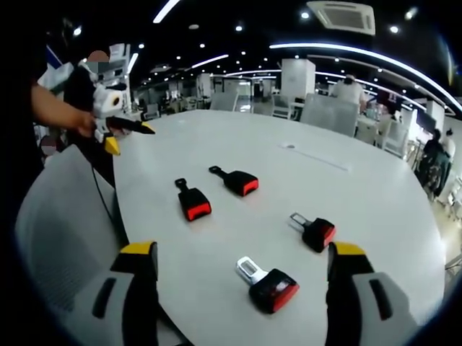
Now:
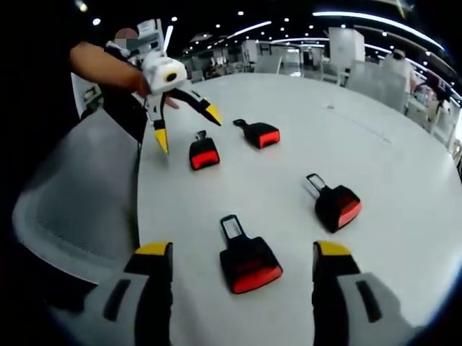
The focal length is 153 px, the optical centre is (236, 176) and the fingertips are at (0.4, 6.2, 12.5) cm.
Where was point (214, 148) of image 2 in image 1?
[206, 199]
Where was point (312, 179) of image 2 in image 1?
[295, 217]
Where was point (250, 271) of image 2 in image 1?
[280, 293]
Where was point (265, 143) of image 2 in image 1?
[247, 190]
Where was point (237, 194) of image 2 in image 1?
[237, 239]
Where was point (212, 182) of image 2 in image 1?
[210, 231]
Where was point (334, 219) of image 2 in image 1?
[320, 243]
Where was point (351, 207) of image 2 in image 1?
[329, 232]
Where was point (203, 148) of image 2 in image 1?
[195, 200]
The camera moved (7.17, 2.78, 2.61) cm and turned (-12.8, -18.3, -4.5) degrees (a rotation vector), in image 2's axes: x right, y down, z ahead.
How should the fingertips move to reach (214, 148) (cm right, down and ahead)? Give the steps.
In image 1: (206, 199)
Lens distortion: small
Without the rotation = (206, 199) rotated by (12.8, 18.3, 4.5) degrees = (255, 164)
Disparity in x = 255 - 214 = 41 px
Pixels from centre = 255 - 236 = 19 px
Depth = (focal length * move right - pixels from centre * move ahead) / disparity = (153 * 7.17 - 19 * 2.61) / 41 = (1097.01 - 49.59) / 41 = 1047.42 / 41 = 25.5 cm
Right of the camera = (x - centre x) * depth / focal length = (214 - 236) * 25.5 / 153 = -3.7 cm
Down from the camera = (y - centre y) * depth / focal length = (148 - 176) * 25.5 / 153 = -4.7 cm
From the fingertips = (right, down, depth) - fingertips = (-3.7, -4.7, 25.5) - (0.4, 6.2, 12.5) = (-4.1, -10.9, 13.0) cm
If I closed now, would that point be between the fingertips? no
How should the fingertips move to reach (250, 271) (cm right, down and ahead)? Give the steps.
In image 1: (280, 293)
Lens distortion: too large to triangulate
Depth by eye ~ 11.1 cm
Right of the camera ~ 1.1 cm
Down from the camera ~ 8.1 cm
From the fingertips = (right, down, depth) - fingertips = (1.1, 8.1, 11.1) - (0.4, 6.2, 12.5) = (0.7, 1.9, -1.4) cm
If I closed now, would that point be between the fingertips? no
